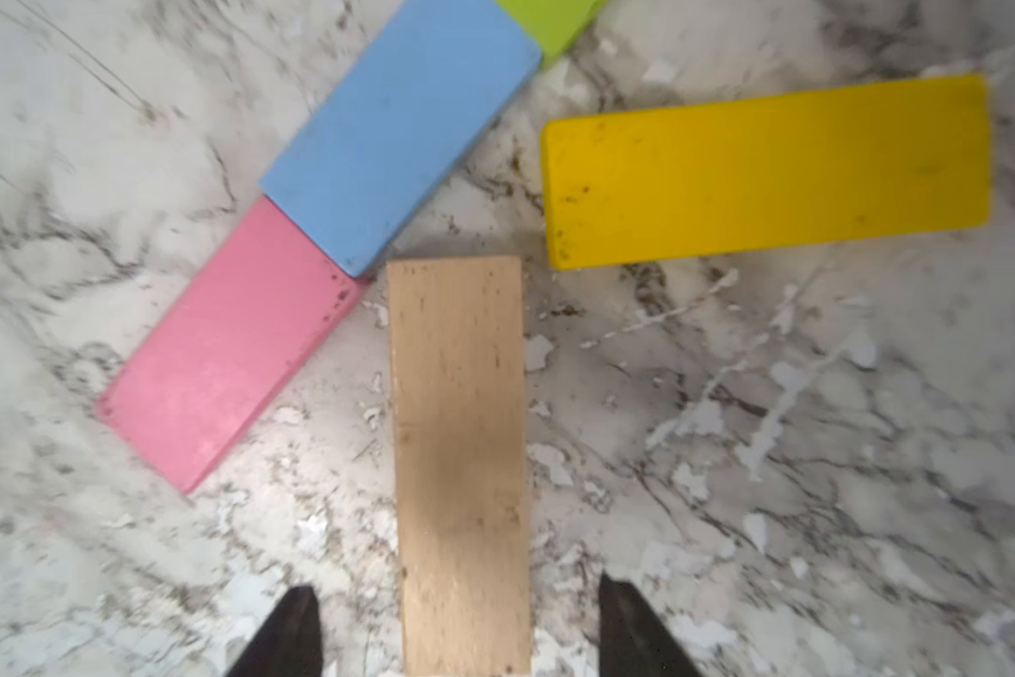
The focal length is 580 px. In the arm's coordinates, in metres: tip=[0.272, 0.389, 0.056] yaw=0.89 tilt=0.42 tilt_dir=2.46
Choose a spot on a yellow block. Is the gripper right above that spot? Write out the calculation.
Yellow block: pixel (766, 169)
Where the gripper would land: (447, 532)
Offset right in the picture ≈ 0.067 m
Offset up in the picture ≈ 0.073 m
Picture right, in the arm's axes = (cos(yaw), sin(yaw)) = (cos(0.89), sin(0.89)) = (0.629, 0.777)
Picture up, in the arm's axes = (-sin(yaw), cos(yaw)) = (-0.777, 0.629)
Move = offset right * picture right + offset up * picture up = 0.067 * (0.629, 0.777) + 0.073 * (-0.777, 0.629) = (-0.015, 0.098) m
Goal = tip + move = (0.272, 0.389) + (-0.015, 0.098) = (0.257, 0.487) m
Length of the move = sqrt((-0.015)^2 + 0.098^2) = 0.099 m
Lined up (within 0.02 m)? 0.099 >= 0.02, so no
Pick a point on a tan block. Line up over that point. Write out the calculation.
Tan block: pixel (458, 461)
Where the gripper would land: (447, 532)
Offset right in the picture ≈ 0.002 m
Offset up in the picture ≈ 0.015 m
Picture right, in the arm's axes = (cos(yaw), sin(yaw)) = (cos(0.89), sin(0.89)) = (0.629, 0.777)
Picture up, in the arm's axes = (-sin(yaw), cos(yaw)) = (-0.777, 0.629)
Move = offset right * picture right + offset up * picture up = 0.002 * (0.629, 0.777) + 0.015 * (-0.777, 0.629) = (-0.010, 0.011) m
Goal = tip + move = (0.272, 0.389) + (-0.010, 0.011) = (0.262, 0.400) m
Length of the move = sqrt((-0.010)^2 + 0.011^2) = 0.015 m
Lined up already (within 0.02 m)? 0.015 < 0.02, so yes
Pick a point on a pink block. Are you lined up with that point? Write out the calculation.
Pink block: pixel (231, 353)
Where the gripper would land: (447, 532)
Offset right in the picture ≈ -0.047 m
Offset up in the picture ≈ 0.037 m
Picture right, in the arm's axes = (cos(yaw), sin(yaw)) = (cos(0.89), sin(0.89)) = (0.629, 0.777)
Picture up, in the arm's axes = (-sin(yaw), cos(yaw)) = (-0.777, 0.629)
Move = offset right * picture right + offset up * picture up = -0.047 * (0.629, 0.777) + 0.037 * (-0.777, 0.629) = (-0.058, -0.013) m
Goal = tip + move = (0.272, 0.389) + (-0.058, -0.013) = (0.214, 0.376) m
Length of the move = sqrt((-0.058)^2 + (-0.013)^2) = 0.059 m
Lined up (within 0.02 m)? 0.059 >= 0.02, so no
